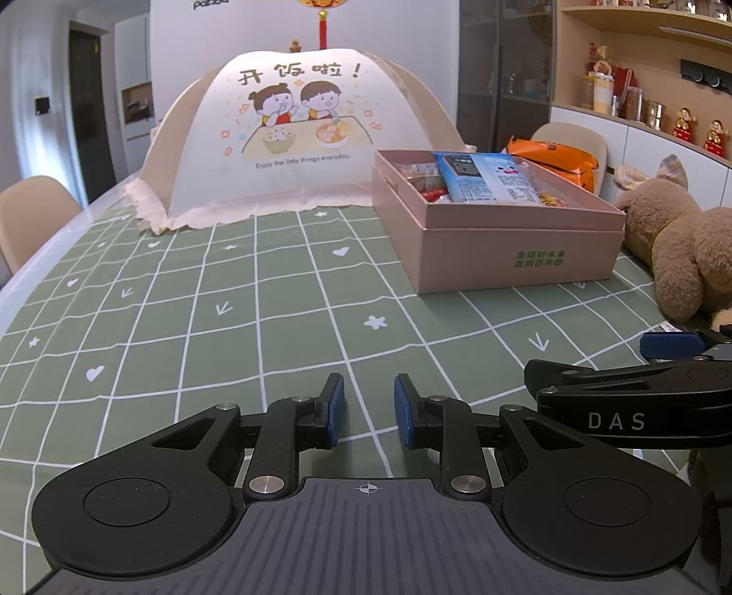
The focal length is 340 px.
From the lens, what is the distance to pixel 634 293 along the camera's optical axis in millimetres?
245

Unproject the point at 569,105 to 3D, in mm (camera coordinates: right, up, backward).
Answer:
(849, 828, -1074)

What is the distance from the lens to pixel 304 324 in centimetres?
21.3

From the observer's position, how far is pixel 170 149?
58.5cm

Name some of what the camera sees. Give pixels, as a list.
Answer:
- domed mesh food cover (297,137)

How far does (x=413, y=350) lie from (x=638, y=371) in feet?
0.403

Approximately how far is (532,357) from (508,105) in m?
1.692

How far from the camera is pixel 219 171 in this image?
375 millimetres

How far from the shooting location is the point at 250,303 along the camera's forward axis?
0.762 feet

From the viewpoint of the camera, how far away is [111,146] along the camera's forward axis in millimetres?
2731

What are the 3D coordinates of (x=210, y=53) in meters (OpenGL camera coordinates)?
(-0.843, 1.340, -1.336)

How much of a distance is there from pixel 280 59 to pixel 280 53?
1.19 inches

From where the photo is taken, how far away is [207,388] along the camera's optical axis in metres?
0.168

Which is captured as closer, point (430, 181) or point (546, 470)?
point (546, 470)

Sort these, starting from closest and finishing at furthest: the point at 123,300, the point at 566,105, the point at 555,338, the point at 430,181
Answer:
the point at 555,338 < the point at 123,300 < the point at 430,181 < the point at 566,105

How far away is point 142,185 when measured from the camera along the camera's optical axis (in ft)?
1.816

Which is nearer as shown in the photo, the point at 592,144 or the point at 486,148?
the point at 592,144

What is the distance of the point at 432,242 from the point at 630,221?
256 millimetres
